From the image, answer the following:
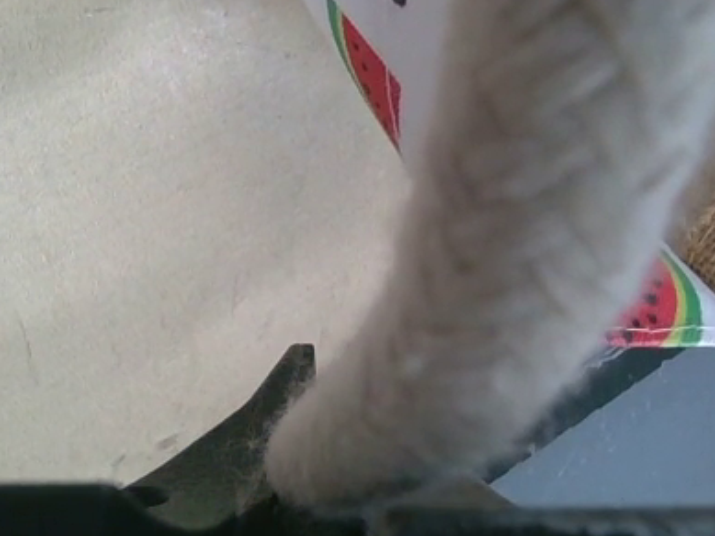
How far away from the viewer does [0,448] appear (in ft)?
0.842

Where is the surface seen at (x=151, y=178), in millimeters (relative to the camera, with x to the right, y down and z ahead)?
(-65, -28, 228)

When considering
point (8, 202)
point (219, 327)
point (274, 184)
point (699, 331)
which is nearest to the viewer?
point (699, 331)

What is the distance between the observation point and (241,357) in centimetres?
28.9

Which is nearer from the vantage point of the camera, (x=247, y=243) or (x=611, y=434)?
(x=247, y=243)

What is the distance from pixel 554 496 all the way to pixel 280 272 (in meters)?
0.305

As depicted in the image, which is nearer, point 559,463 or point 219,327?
point 219,327

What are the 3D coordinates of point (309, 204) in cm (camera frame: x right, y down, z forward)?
(-1.7, -2.3, 26.3)

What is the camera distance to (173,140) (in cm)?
22.4

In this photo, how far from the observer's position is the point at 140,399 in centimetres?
27.5

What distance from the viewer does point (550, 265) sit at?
0.057 metres

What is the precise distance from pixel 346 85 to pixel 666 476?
46.8 centimetres

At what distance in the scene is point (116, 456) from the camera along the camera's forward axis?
0.286 metres

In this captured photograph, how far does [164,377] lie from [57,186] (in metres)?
0.091

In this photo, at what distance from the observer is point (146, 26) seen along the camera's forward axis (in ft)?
0.659

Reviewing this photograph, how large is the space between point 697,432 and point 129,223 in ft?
1.593

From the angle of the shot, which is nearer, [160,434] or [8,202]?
[8,202]

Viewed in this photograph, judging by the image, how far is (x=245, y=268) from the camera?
10.44 inches

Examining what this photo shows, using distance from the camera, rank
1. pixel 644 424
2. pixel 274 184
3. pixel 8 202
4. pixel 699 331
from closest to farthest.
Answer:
1. pixel 699 331
2. pixel 8 202
3. pixel 274 184
4. pixel 644 424

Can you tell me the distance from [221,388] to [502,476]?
21.4cm

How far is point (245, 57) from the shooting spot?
0.722 ft

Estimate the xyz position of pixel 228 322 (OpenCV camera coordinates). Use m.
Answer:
(-0.049, 0.021, 0.276)

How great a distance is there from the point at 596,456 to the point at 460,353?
1.511ft
